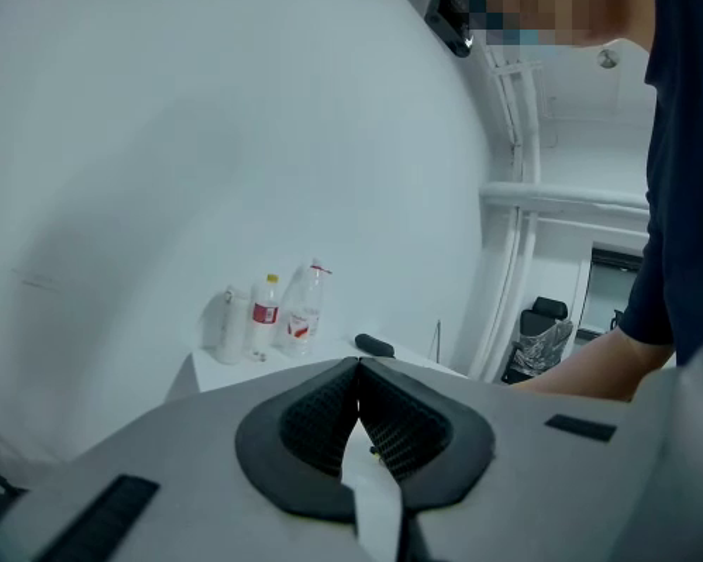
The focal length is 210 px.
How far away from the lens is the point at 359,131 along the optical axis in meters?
0.666

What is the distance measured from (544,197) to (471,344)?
5.331 feet

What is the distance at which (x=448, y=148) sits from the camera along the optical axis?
1.145m

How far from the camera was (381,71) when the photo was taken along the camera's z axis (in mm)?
635

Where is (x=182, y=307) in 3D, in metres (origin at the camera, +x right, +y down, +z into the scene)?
(-0.415, 0.076, 0.450)

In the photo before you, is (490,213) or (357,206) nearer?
(357,206)

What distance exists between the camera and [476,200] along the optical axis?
166.1 cm

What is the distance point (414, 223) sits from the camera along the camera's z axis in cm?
105.0

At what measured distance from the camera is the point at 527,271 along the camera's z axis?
1642 mm

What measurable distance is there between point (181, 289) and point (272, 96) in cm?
56.1

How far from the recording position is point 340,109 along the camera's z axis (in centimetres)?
58.3

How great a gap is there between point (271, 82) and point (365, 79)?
0.411m

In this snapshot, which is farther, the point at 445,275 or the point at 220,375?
the point at 445,275

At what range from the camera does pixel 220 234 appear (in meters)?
0.473

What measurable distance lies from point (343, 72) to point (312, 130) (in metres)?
0.284

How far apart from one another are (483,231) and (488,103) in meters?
1.432

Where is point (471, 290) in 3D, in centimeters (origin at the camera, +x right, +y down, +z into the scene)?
(126.6, 12.7, 208.2)

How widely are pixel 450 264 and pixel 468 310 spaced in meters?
0.958

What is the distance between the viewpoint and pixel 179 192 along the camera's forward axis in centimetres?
37.7

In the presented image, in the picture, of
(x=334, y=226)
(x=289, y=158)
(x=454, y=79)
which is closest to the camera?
(x=289, y=158)

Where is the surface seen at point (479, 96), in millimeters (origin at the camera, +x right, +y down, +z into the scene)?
(1238, -1737, 1384)

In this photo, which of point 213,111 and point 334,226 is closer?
point 213,111

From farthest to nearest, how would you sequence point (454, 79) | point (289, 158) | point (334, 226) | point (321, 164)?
point (454, 79) → point (334, 226) → point (321, 164) → point (289, 158)
